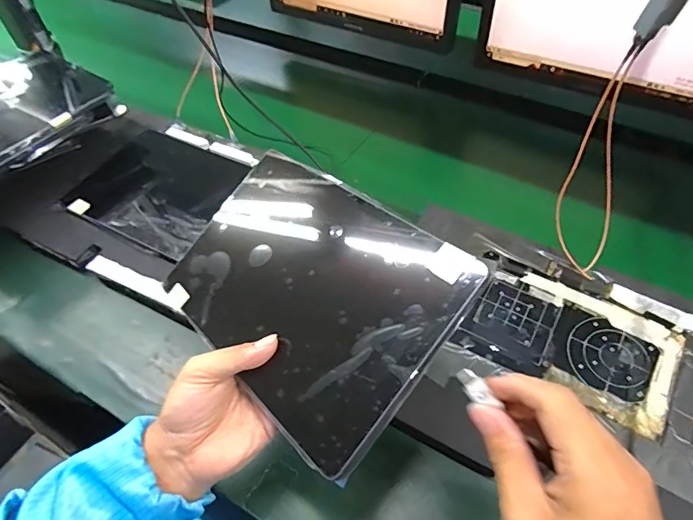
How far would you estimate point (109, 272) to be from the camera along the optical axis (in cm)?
54.2

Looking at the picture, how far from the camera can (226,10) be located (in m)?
1.046

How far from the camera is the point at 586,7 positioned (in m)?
0.616

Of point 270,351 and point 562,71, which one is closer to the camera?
point 270,351

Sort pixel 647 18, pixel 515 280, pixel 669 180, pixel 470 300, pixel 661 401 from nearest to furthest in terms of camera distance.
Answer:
1. pixel 470 300
2. pixel 647 18
3. pixel 661 401
4. pixel 515 280
5. pixel 669 180

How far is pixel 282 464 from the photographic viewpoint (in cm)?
41.5

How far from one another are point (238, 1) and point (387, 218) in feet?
3.187

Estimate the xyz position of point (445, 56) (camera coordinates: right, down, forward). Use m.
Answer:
(0.171, -0.348, 0.778)

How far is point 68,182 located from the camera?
0.613m

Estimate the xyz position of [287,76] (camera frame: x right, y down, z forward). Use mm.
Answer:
(-115, -359, 897)

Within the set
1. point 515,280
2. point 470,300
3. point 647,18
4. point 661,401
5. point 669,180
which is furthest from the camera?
point 669,180

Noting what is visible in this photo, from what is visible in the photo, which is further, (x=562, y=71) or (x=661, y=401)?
(x=562, y=71)

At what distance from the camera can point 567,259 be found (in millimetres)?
501

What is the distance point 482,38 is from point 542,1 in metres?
0.096

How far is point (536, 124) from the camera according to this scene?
2.496 feet

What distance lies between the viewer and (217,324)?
0.371 metres

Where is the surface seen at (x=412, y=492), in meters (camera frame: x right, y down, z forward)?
(0.061, 0.216, 0.411)

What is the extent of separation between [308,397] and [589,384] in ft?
0.921

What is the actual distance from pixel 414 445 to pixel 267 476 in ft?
0.454

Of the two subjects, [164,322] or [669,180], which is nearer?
[164,322]

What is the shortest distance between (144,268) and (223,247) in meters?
0.177

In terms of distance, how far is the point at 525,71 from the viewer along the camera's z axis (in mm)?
702

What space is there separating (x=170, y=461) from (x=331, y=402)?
0.136m
